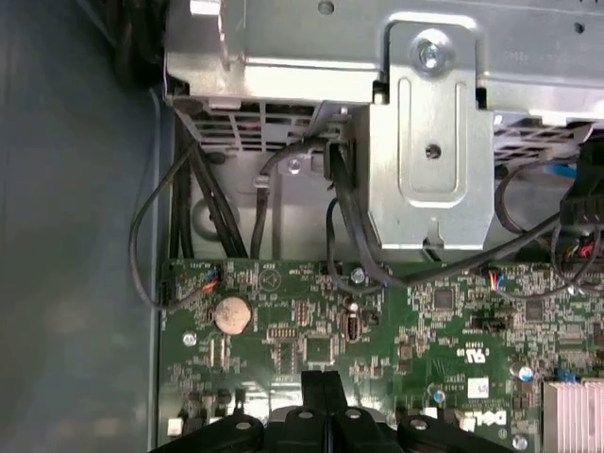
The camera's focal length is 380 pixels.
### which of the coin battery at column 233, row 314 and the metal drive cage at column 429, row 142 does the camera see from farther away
the coin battery

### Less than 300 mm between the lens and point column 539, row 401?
yep

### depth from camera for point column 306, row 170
228 mm

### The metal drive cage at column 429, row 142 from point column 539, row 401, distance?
189 mm

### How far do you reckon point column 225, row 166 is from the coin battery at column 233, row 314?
89 mm

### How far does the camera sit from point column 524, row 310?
225 mm

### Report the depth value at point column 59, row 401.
110 mm

